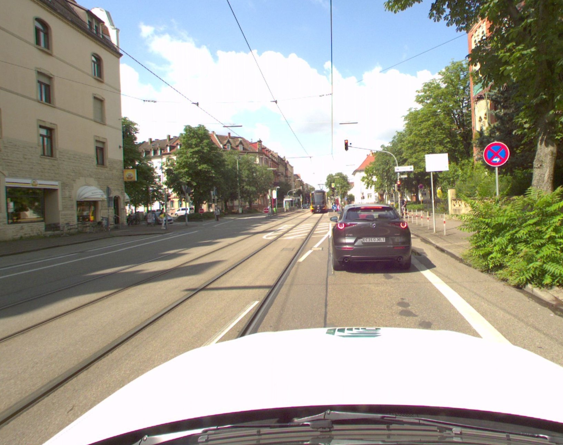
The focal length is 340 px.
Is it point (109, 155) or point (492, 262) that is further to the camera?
point (109, 155)

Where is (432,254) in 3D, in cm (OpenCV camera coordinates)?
(438, 92, 904)

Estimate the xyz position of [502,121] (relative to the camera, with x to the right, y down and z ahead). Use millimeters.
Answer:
(7855, -3512, 10431)

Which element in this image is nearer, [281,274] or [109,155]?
[281,274]

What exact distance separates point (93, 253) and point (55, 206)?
12.0 metres

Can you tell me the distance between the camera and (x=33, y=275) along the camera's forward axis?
1080cm

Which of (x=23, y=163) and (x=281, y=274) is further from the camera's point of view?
(x=23, y=163)

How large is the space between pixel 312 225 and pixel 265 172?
50.5 m

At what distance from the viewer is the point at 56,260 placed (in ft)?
49.3

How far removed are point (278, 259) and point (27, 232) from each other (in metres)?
20.3

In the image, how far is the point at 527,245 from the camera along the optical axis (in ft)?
17.9

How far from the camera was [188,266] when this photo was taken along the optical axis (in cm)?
957

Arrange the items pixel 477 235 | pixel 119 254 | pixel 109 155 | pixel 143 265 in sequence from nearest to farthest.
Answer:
pixel 477 235
pixel 143 265
pixel 119 254
pixel 109 155

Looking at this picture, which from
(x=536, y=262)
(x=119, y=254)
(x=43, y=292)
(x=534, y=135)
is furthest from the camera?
(x=119, y=254)

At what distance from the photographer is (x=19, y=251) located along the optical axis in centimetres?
1800

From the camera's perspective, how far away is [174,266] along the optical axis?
984 centimetres

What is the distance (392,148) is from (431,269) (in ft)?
127

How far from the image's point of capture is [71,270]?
36.2 feet

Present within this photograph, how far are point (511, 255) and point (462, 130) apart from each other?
2944 centimetres

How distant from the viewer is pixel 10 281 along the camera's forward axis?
10.2 meters

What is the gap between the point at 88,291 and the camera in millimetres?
7637

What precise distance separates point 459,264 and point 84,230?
2755cm

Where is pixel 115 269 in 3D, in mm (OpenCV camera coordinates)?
(-4361, 1216, 10438)
